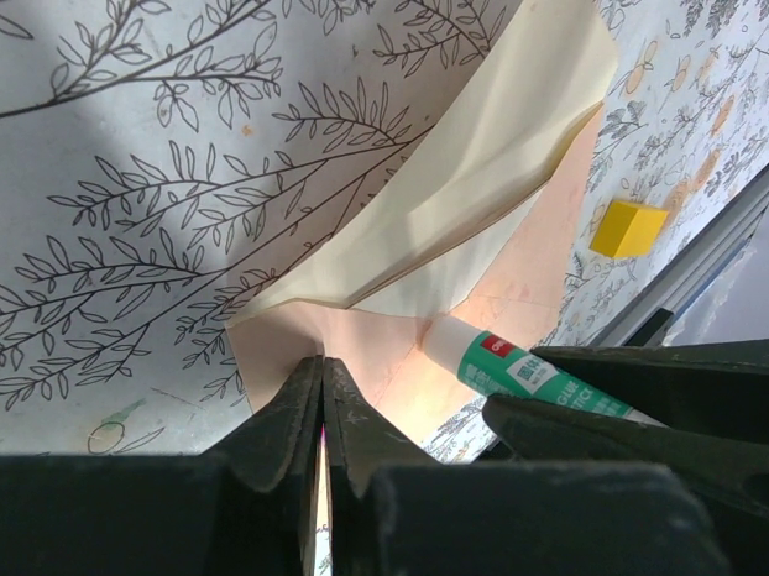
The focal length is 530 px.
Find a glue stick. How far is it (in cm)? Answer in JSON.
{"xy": [496, 367], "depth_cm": 16.5}
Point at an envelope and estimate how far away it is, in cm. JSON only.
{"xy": [453, 247], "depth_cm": 16.8}
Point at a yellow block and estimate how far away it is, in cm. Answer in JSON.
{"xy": [631, 225], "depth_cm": 24.2}
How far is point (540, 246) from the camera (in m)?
0.211
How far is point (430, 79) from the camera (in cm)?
13.0
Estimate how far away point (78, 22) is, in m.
0.077
